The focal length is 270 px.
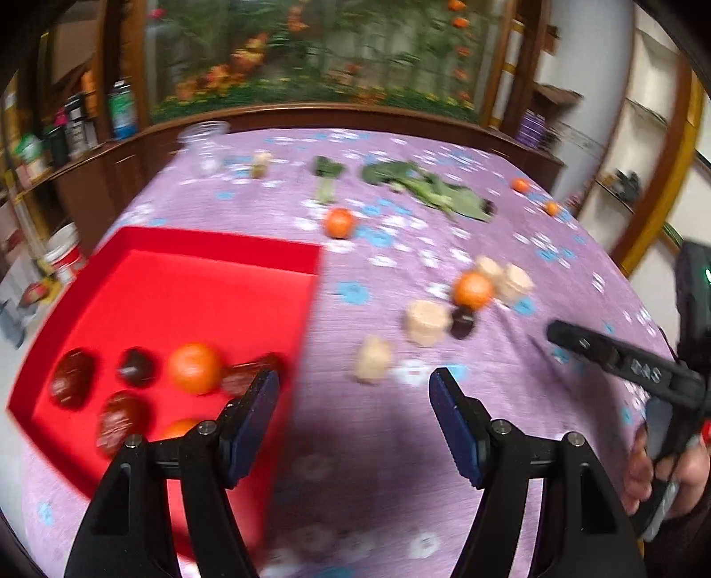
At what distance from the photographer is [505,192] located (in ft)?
1.510

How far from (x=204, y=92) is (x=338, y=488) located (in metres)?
1.454

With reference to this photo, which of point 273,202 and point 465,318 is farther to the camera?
point 273,202

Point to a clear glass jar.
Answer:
[207,147]

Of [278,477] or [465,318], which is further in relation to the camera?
[465,318]

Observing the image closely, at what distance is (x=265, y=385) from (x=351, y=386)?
88mm

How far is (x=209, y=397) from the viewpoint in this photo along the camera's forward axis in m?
0.153

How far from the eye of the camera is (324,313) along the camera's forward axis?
0.216m

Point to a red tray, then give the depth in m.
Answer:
(249, 249), 0.226 m

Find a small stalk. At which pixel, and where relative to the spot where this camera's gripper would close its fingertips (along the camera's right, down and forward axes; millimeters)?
(327, 176), offset (-40, -216, 242)

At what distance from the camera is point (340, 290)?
23.5 centimetres

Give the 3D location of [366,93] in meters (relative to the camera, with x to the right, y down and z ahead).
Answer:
(0.058, -0.992, 1.040)

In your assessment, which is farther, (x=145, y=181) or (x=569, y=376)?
(x=145, y=181)

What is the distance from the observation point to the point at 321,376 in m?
0.180

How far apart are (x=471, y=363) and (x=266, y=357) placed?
0.494 ft

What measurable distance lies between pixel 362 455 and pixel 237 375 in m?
0.088

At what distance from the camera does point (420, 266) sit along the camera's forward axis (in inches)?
10.43

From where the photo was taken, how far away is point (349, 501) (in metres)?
0.126

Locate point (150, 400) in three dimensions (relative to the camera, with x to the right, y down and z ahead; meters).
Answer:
(-0.141, 0.070, 0.140)

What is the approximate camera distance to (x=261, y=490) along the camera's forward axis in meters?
0.121
